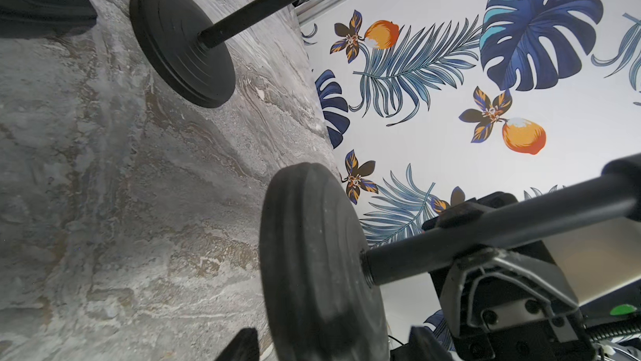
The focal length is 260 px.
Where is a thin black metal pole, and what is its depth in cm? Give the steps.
Pixel: (602, 199)
Opposite edges: (495, 210), (505, 247)
Size in the image = sqrt((505 - 495)**2 + (247 - 210)**2) = 38 px
Actual size ~ 1.6 cm
Depth = focal length * actual size / size in the image = 260 * 1.6 / 38 = 10.9 cm
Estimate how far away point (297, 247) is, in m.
0.083
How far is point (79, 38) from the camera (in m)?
0.181
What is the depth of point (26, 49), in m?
0.152
